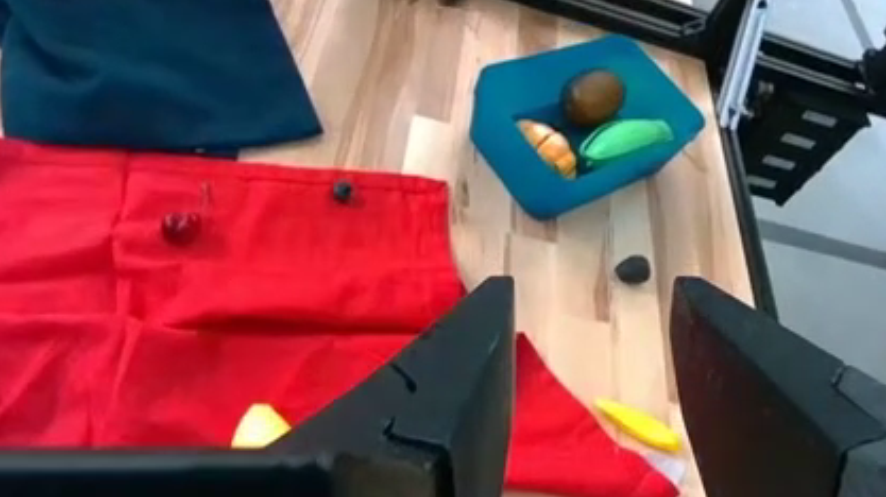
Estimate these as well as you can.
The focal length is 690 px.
Q1. To be placed on the red cloth located at (x=62, y=332), does the red cherry located at (x=181, y=226) have to go down or up in the frame?
A1. down

Q2. If the gripper travels 200 mm the way it's pointing, do its fingertips pass the point level with the red cherry located at (x=181, y=226)?
A2. no

Q3. If we want the gripper closer to the red cloth located at (x=62, y=332), do we nudge it right or left?
A3. left

Q4. is the red cherry located at (x=181, y=226) to the right of the robot's gripper?
A4. no

